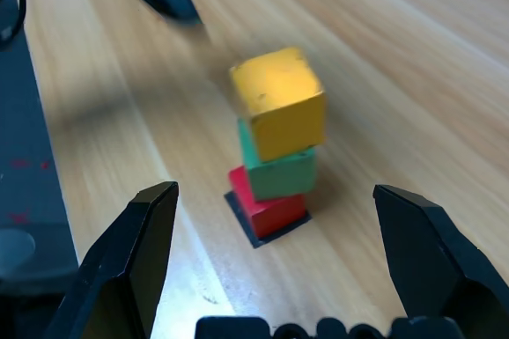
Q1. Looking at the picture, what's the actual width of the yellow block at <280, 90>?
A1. It's about 1.5 inches across.

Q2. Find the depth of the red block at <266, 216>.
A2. Looks like 9.2 inches.

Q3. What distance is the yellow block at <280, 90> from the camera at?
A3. Roughly 6.7 inches.

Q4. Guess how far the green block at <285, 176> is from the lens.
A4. It's about 8.3 inches away.

